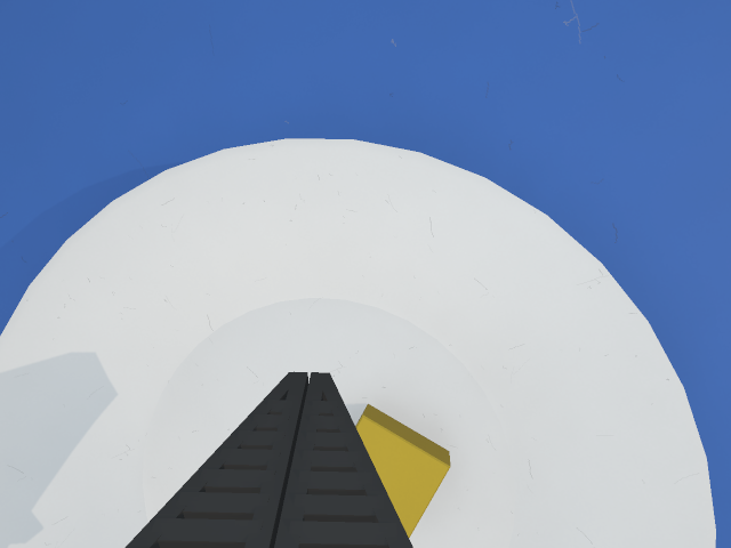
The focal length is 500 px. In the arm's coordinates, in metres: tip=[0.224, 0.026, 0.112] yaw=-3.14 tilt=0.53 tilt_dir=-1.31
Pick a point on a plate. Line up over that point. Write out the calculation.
Plate: at (363, 306)
Where the gripper would land: (351, 355)
Gap right in the image ≈ 0.003 m
Gap up in the image ≈ 0.016 m
Image right, in the arm's axes = (cos(yaw), sin(yaw)) = (cos(-3.14), sin(-3.14)) = (-1.000, -0.002)
Image up, in the arm's axes = (-sin(yaw), cos(yaw)) = (0.002, -1.000)
Move = gap right · image right + gap up · image up = 0.003 · (-1.000, -0.002) + 0.016 · (0.002, -1.000) = (-0.003, -0.016) m
Goal = tip + move = (0.224, 0.026) + (-0.003, -0.016) = (0.221, 0.010) m
Length of the move = √((-0.003)² + (-0.016)²) = 0.016 m
Lined up already (within 0.02 m)? 0.016 < 0.02, so yes
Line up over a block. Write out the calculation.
Block: at (403, 464)
Where the gripper would land: (351, 355)
Gap right in the image ≈ 0.018 m
Gap up in the image ≈ -0.028 m
Image right, in the arm's axes = (cos(yaw), sin(yaw)) = (cos(-3.14), sin(-3.14)) = (-1.000, -0.002)
Image up, in the arm's axes = (-sin(yaw), cos(yaw)) = (0.002, -1.000)
Move = gap right · image right + gap up · image up = 0.018 · (-1.000, -0.002) + (-0.028) · (0.002, -1.000) = (-0.018, 0.028) m
Goal = tip + move = (0.224, 0.026) + (-0.018, 0.028) = (0.206, 0.054) m
Length of the move = √((-0.018)² + 0.028²) = 0.033 m
Lined up already (within 0.02 m)? 0.033 ≥ 0.02, so no
